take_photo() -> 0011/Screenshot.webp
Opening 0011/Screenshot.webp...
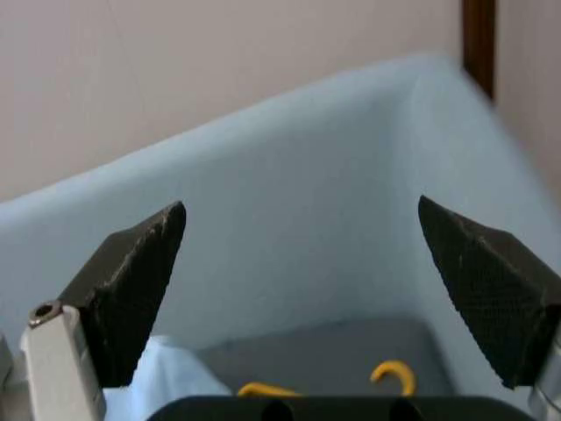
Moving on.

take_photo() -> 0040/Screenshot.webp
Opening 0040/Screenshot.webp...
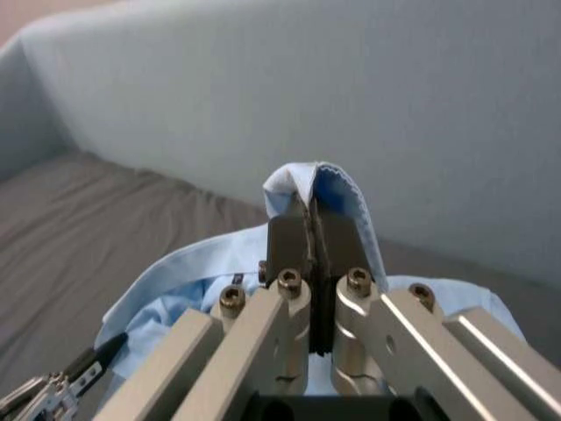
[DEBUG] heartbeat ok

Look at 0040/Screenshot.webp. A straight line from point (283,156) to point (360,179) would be 7 inches long.
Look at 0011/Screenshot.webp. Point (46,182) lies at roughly 32 inches from the camera.
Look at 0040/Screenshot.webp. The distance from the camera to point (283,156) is 25 inches.
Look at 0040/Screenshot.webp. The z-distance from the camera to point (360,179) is 22 inches.
